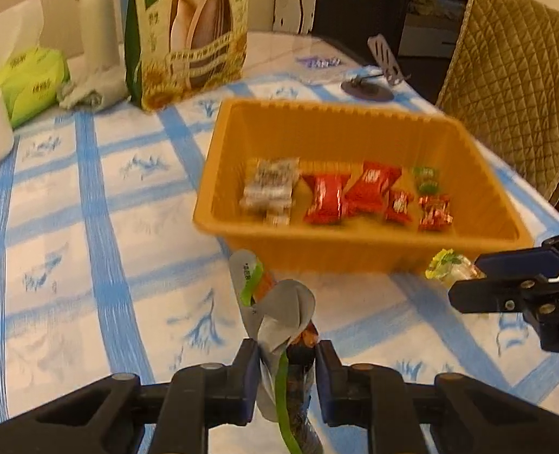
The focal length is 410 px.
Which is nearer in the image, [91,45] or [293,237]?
[293,237]

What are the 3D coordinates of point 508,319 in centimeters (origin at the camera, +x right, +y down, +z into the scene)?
(20.0, 7.9, 30.6)

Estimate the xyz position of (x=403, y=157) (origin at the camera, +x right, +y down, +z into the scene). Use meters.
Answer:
(0.142, -0.081, 0.447)

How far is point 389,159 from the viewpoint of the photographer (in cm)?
44.9

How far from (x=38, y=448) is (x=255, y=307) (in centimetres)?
10.1

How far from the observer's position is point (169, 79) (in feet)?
1.676

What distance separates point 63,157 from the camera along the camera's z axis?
1.449ft

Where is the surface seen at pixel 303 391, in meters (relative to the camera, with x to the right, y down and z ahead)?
(0.008, 0.058, 0.134)

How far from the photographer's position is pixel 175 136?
480mm

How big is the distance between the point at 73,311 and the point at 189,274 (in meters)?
0.101

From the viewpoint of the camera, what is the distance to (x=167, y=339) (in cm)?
27.8

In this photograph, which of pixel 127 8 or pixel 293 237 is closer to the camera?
pixel 293 237

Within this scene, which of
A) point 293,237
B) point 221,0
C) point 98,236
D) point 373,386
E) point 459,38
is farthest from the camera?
point 459,38

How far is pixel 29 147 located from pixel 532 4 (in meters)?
1.013

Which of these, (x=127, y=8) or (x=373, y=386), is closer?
(x=373, y=386)

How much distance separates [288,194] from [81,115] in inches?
14.25

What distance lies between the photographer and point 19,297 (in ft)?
0.956

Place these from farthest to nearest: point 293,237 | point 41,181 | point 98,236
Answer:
1. point 41,181
2. point 98,236
3. point 293,237

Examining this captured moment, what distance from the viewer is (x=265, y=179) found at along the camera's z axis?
373mm

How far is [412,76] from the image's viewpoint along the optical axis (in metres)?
2.760

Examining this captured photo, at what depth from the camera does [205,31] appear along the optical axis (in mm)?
508

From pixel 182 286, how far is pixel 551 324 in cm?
26.1

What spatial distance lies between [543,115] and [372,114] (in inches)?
23.60
